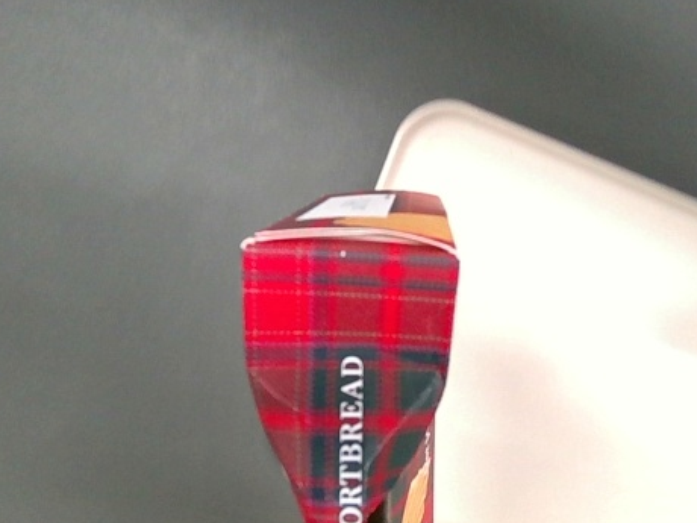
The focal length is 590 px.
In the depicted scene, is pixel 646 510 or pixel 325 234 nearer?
pixel 325 234

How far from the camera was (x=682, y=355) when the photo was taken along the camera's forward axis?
0.368 m

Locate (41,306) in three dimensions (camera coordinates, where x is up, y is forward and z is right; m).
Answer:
(-0.030, 0.391, -0.197)

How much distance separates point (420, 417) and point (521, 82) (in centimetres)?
30.3

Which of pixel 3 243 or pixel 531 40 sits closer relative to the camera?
pixel 531 40

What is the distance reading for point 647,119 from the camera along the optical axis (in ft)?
1.186

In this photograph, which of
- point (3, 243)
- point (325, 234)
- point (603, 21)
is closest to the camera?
point (325, 234)

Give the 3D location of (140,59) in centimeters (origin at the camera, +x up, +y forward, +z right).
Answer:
(12.1, 37.6, -12.5)

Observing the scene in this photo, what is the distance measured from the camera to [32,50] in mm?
379

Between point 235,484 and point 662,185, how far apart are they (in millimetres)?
343

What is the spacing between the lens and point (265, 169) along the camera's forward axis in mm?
377

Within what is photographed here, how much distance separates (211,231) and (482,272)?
0.174m

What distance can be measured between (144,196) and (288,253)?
0.972ft

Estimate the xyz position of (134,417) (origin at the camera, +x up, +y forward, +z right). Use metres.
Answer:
(-0.104, 0.394, -0.142)

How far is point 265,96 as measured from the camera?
374 mm

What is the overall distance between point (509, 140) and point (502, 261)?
7.5 centimetres

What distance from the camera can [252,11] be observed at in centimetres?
37.0

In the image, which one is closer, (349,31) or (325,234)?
(325,234)

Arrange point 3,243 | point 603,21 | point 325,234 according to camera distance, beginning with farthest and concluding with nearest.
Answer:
1. point 3,243
2. point 603,21
3. point 325,234

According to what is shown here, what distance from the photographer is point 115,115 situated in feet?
1.245

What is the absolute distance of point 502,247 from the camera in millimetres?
371

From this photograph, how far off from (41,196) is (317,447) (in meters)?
0.339

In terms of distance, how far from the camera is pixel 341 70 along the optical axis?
370 millimetres
